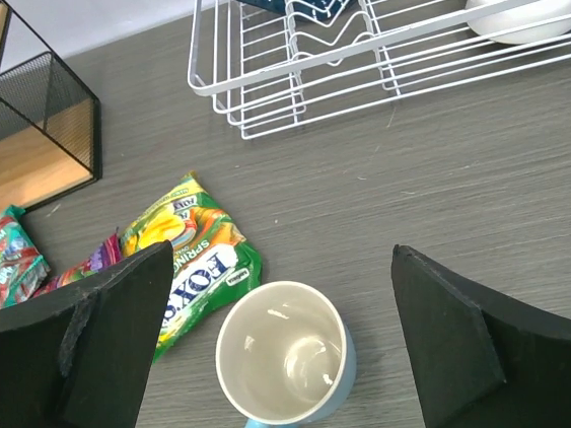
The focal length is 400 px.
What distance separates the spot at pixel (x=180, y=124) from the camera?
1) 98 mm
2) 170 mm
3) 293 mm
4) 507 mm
4) 507 mm
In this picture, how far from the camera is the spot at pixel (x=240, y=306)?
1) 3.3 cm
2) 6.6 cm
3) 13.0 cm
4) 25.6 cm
4) 25.6 cm
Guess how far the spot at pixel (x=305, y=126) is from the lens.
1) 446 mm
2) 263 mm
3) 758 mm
1) 446 mm
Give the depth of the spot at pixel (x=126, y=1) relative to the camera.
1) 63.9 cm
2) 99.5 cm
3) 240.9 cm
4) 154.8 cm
1) 63.9 cm
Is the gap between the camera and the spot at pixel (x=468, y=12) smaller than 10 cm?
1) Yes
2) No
2) No
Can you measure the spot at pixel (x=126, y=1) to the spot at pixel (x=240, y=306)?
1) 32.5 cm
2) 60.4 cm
2) 60.4 cm
